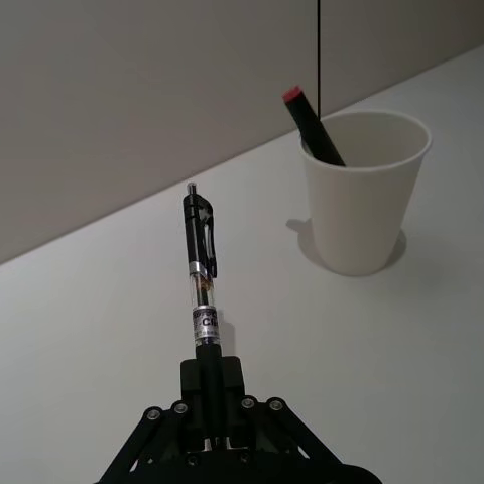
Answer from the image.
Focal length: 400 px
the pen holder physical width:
7.6 centimetres.
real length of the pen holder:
12.1 centimetres.
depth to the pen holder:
27.1 centimetres.
